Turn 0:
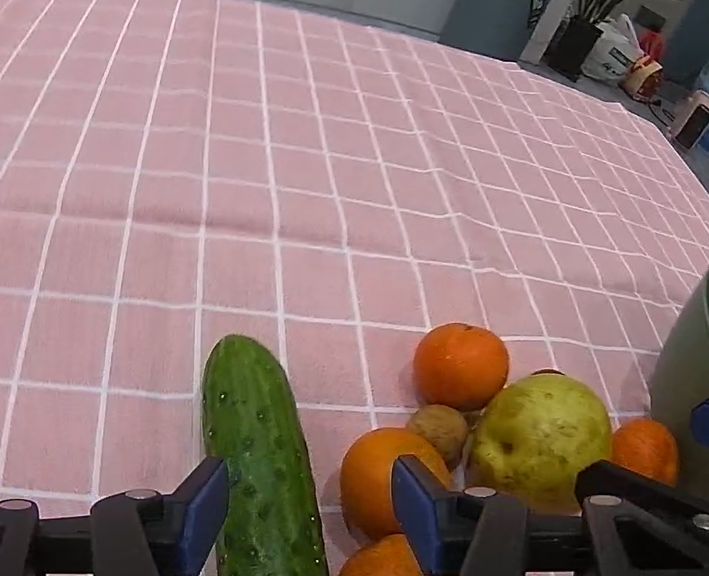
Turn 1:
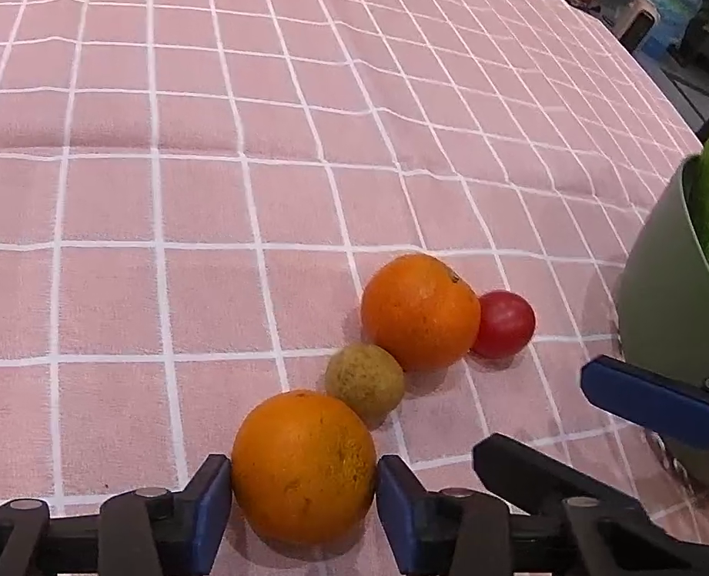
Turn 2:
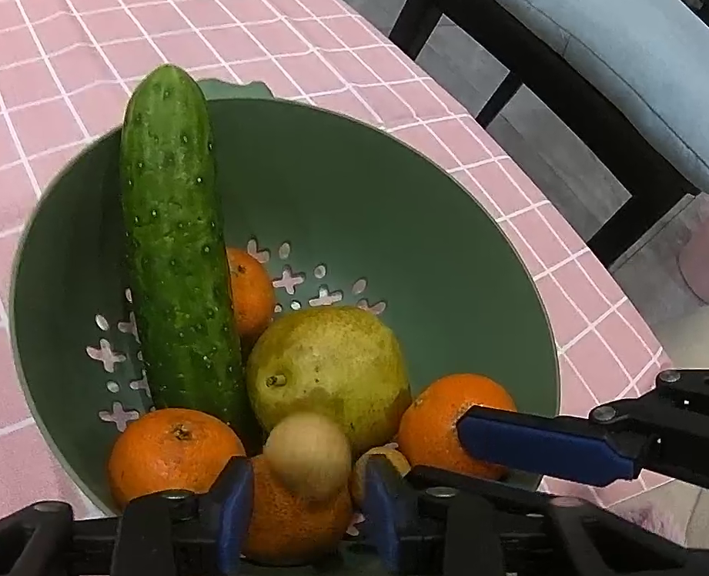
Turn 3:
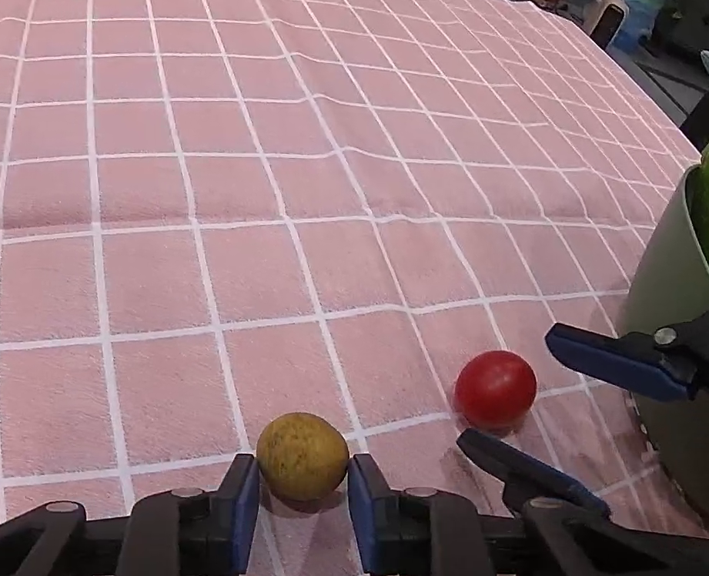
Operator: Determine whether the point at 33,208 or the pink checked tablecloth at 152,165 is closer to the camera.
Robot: The point at 33,208.
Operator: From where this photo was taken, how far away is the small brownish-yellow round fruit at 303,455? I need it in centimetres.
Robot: 14.9 cm.
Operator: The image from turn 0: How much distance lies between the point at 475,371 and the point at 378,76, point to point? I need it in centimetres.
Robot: 32.0 cm.
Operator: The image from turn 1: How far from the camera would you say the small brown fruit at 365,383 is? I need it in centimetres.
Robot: 18.3 cm.
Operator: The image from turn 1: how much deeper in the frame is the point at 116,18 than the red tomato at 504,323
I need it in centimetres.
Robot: 5.6 cm.
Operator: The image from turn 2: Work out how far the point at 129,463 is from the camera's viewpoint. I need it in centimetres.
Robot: 15.1 cm.
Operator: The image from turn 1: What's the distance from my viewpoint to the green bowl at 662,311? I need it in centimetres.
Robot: 22.5 cm.
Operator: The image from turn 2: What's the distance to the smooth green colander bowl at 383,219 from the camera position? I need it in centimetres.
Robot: 26.9 cm.
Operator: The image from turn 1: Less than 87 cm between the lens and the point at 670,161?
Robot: Yes.
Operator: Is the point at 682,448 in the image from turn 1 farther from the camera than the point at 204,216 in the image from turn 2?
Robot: Yes.
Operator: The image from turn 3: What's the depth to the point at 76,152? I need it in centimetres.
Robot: 22.3 cm.
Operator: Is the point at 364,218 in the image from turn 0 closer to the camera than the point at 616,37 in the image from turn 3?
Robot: Yes.
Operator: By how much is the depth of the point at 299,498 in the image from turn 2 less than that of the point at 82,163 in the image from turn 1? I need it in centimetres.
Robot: 6.3 cm.
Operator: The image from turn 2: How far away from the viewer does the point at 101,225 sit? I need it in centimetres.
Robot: 20.1 cm.
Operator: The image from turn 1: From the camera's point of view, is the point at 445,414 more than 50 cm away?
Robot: No.
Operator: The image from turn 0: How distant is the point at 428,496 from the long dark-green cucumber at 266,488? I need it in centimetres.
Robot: 8.3 cm.
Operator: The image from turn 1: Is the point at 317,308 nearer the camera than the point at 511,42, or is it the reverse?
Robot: The point at 317,308.
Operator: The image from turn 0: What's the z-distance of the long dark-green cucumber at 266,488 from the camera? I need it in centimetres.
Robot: 17.8 cm.
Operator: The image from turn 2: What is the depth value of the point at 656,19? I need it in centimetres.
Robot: 53.1 cm.
